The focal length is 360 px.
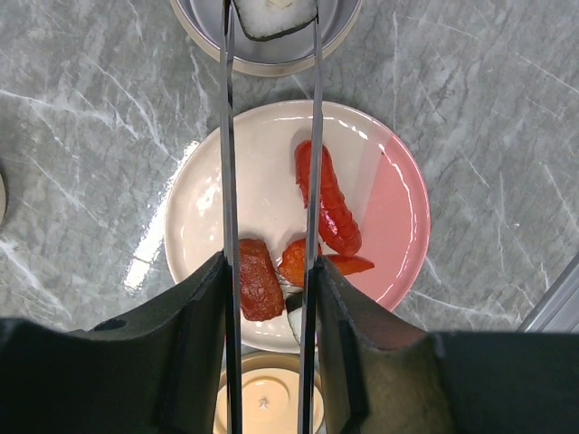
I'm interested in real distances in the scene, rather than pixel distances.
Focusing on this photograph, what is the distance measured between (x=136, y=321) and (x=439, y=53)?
0.909ft

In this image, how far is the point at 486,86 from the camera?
27.3cm

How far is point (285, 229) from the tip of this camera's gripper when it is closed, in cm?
13.2

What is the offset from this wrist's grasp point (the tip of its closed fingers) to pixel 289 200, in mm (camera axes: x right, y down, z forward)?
(7, -32, 125)

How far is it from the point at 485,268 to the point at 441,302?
0.050 metres

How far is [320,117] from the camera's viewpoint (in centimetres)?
24.8

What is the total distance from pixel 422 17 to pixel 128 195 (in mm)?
254

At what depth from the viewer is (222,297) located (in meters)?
0.119

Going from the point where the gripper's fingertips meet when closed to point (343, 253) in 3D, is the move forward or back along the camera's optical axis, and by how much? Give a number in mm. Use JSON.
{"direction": "forward", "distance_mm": 122}

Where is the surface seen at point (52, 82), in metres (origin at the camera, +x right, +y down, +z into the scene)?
(-0.163, -0.094, 0.241)

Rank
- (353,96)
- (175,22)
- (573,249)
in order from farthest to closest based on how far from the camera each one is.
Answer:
(573,249)
(353,96)
(175,22)

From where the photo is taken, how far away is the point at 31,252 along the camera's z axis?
27.3 centimetres

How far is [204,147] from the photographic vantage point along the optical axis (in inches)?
9.85

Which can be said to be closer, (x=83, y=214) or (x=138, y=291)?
(x=83, y=214)

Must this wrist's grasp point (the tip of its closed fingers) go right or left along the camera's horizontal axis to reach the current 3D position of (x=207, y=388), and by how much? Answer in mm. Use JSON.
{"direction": "left", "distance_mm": 17}

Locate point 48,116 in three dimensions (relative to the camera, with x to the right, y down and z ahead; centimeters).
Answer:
(-16.9, -7.3, 24.7)

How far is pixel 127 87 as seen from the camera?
0.809 feet

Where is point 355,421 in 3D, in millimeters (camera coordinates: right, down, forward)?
(13, 39, 68)

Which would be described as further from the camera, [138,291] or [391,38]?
[138,291]

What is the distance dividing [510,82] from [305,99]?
6.41 inches

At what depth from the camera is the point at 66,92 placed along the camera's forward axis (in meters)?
0.243

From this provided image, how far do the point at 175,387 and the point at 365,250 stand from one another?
0.781 feet

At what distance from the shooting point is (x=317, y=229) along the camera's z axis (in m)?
0.237

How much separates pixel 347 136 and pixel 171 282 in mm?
183

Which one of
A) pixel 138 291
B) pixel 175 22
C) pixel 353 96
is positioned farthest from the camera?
pixel 138 291

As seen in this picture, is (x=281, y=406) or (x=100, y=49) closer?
(x=100, y=49)

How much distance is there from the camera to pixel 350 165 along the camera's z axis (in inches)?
10.66
